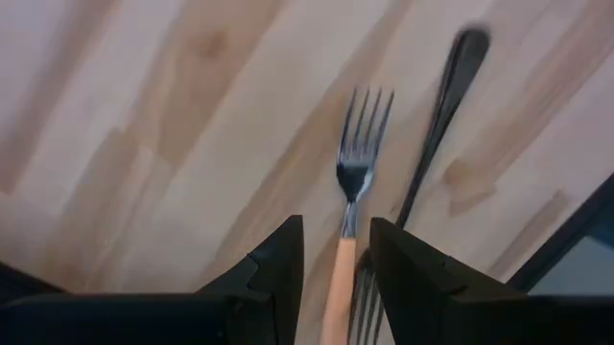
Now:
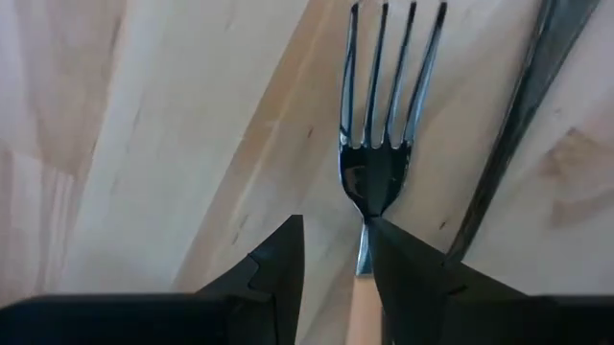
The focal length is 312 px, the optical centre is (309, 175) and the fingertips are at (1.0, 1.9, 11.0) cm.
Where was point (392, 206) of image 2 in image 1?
[364, 196]
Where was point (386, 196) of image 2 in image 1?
[361, 190]
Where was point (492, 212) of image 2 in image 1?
[417, 204]
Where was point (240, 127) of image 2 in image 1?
[282, 144]
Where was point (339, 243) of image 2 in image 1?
[331, 219]
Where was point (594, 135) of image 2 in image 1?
[467, 164]
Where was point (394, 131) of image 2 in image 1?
[368, 150]
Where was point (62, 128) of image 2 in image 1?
[177, 131]
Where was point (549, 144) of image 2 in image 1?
[446, 165]
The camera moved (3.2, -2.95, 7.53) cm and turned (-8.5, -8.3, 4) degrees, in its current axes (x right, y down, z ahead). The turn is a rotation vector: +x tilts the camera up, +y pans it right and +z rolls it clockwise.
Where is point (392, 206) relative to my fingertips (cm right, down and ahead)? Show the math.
Same point in image 1: (364, 196)
Lens distortion: small
With the camera's turn undone = (364, 196) rotated by (8.5, 8.3, -4) degrees = (412, 144)
Shift in y = 144 - 206 = -62 px
Pixels from centre = 144 - 175 = -31 px
Depth = (focal length * move down - pixels from centre * move ahead) / shift = (312 * (-2.95) - (-31) * 7.53) / (-62) = (-920.4 - (-233.43)) / (-62) = -686.97 / (-62) = 11.1 cm
Right of the camera = (x - centre x) * depth / focal length = (392 - 309) * 11.1 / 312 = 3.0 cm
Down from the camera = (y - centre y) * depth / focal length = (206 - 175) * 11.1 / 312 = 1.1 cm
From the fingertips = (right, down, depth) - fingertips = (3.0, 1.1, 11.1) - (1.0, 1.9, 11.0) = (2.0, -0.8, 0.1) cm
Would closing now pinch that exact spot? yes
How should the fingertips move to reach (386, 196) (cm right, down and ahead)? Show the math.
Same point in image 1: (361, 190)
Lens distortion: small
With the camera's turn undone = (361, 190) rotated by (8.5, 8.3, -4) degrees = (409, 138)
Shift in y = 138 - 196 = -58 px
Pixels from centre = 138 - 175 = -37 px
Depth = (focal length * move down - pixels from centre * move ahead) / shift = (312 * (-2.95) - (-37) * 7.53) / (-58) = (-920.4 - (-278.61)) / (-58) = -641.79 / (-58) = 11.1 cm
Right of the camera = (x - centre x) * depth / focal length = (386 - 309) * 11.1 / 312 = 2.7 cm
Down from the camera = (y - centre y) * depth / focal length = (196 - 175) * 11.1 / 312 = 0.7 cm
From the fingertips = (right, down, depth) - fingertips = (2.7, 0.7, 11.1) - (1.0, 1.9, 11.0) = (1.7, -1.2, 0.1) cm
Would closing now pinch that exact spot? maybe
